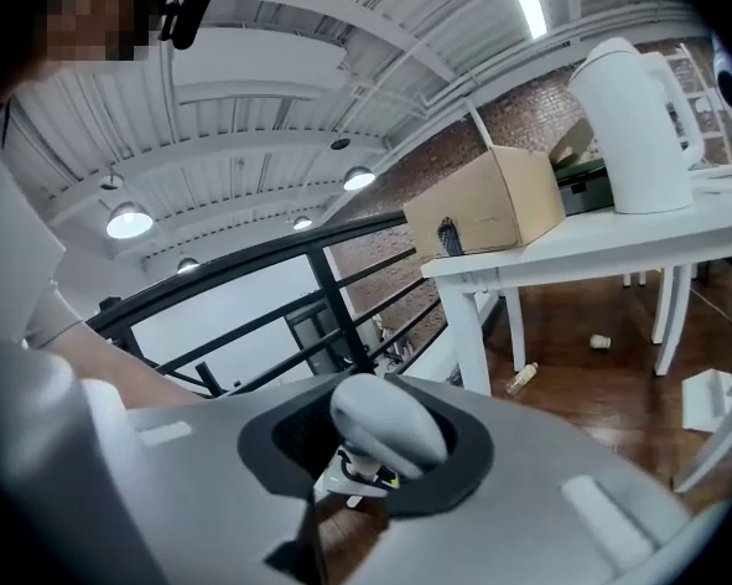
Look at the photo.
> Is the distance from the camera to the bottle located at 522,374 smaller than the distance from the camera to pixel 209,306? (yes/no)
Yes
> Quick one: depth of pixel 317,316? (in metres) Leave out the unit.
6.31
> How far off is the bottle located at 522,374 from pixel 414,320? (in metres) Leave out the unit.
0.62
> Tell which is farther away: pixel 356,154 or pixel 458,330.
pixel 356,154
> Could you check which is nearer to the camera, pixel 217,360 or pixel 414,320?
pixel 414,320
> depth from camera for pixel 367,155
(in metres) Leave out the unit.
3.73
